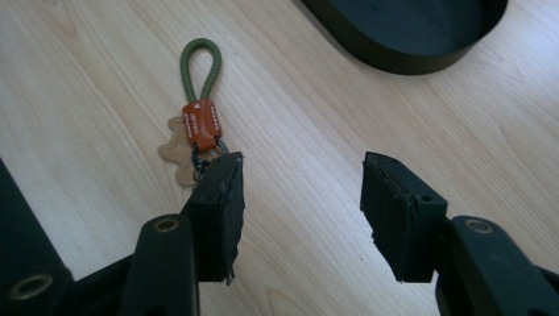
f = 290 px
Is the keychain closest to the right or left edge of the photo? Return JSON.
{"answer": "left"}
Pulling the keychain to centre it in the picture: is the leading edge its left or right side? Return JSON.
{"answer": "right"}
